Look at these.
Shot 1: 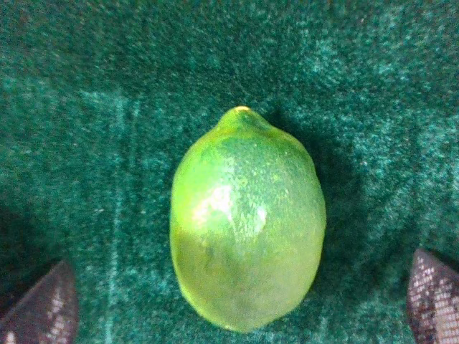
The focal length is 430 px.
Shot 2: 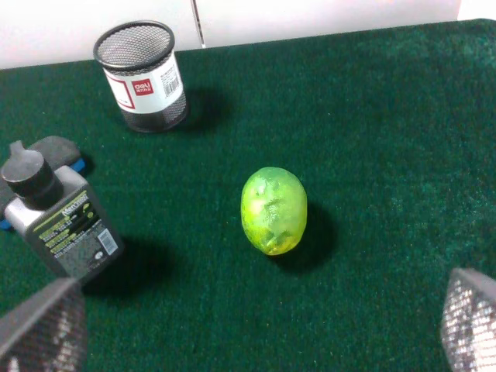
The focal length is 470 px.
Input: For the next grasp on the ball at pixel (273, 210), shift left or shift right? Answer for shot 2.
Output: To grasp the ball at pixel (273, 210), the jaws have to slide right.
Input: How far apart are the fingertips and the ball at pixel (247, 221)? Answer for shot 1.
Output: From the end effector fingertips to the ball at pixel (247, 221) it is 1.2 in.
